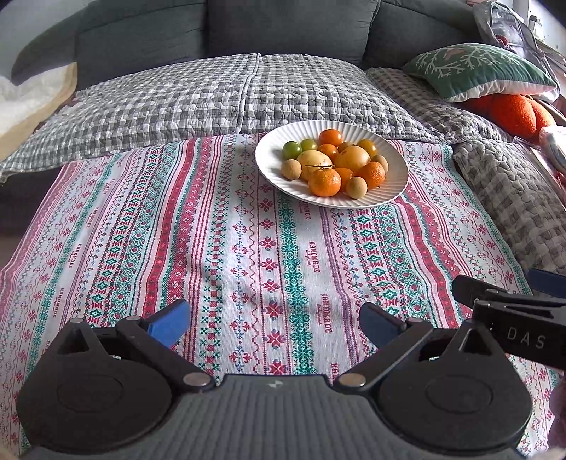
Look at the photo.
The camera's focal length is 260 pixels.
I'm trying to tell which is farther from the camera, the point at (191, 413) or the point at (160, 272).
The point at (160, 272)
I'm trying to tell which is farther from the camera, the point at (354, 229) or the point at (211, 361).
The point at (354, 229)
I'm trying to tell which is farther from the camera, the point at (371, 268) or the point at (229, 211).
The point at (229, 211)
